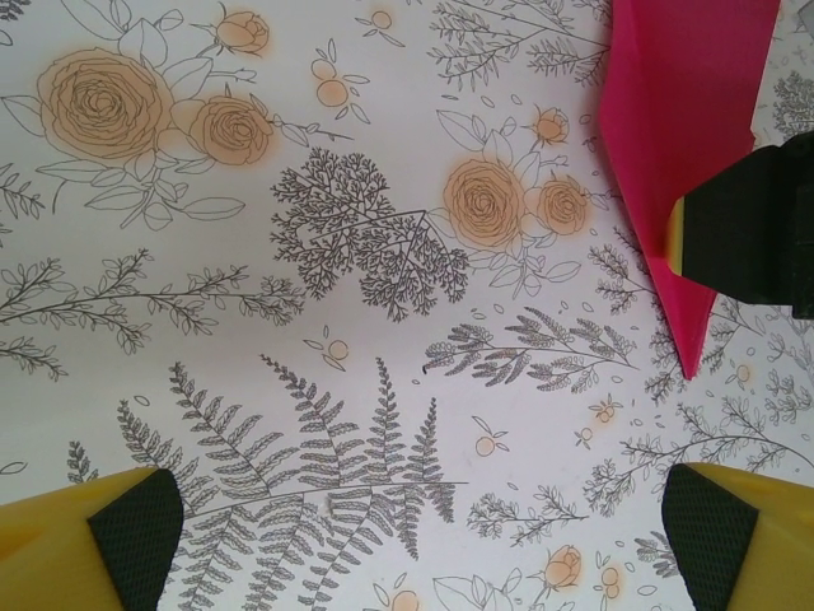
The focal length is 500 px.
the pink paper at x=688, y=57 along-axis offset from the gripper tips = 22.0 centimeters
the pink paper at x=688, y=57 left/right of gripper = right
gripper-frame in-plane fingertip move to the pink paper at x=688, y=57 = right 14.3 centimeters, up 7.7 centimeters
